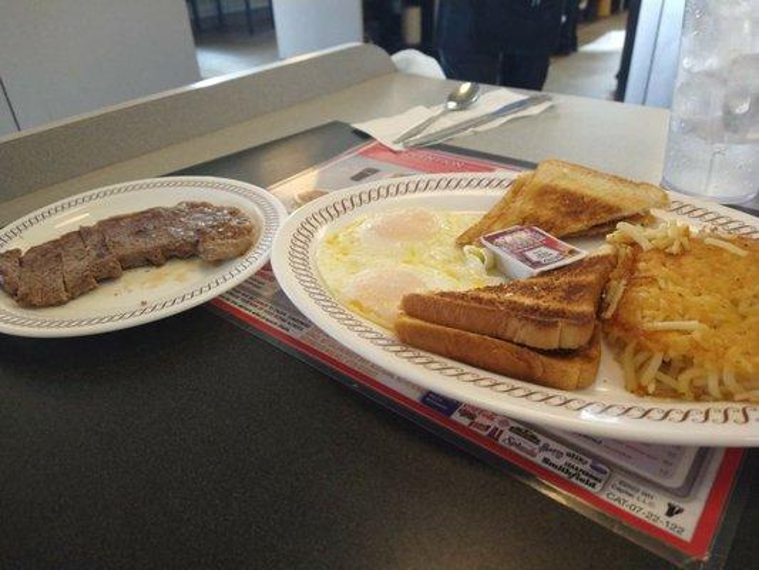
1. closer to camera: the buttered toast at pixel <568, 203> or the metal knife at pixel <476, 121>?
The buttered toast.
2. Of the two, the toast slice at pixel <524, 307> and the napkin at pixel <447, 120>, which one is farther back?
The napkin.
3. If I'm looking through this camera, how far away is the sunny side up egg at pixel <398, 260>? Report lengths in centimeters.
39.9 centimeters.
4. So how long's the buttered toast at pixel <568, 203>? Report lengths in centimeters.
13.9 centimeters.
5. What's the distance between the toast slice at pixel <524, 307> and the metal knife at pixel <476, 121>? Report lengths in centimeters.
36.5 centimeters.
